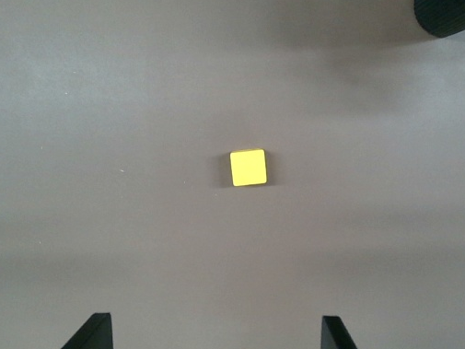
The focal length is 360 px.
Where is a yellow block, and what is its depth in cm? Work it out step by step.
Position in the image: (248, 163)
Edges: (231, 169), (265, 165)
Size in pixels = √((265 − 231)² + (169 − 165)²) = 34 px
Physical size ≈ 5.0 cm
Depth = focal length × physical size / size in pixels = 360 × 5.0 / 34 = 52.9 cm
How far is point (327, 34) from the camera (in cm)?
53.4
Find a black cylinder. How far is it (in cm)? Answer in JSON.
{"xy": [455, 2], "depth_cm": 43.1}
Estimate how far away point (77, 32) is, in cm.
53.1
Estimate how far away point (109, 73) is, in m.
0.54
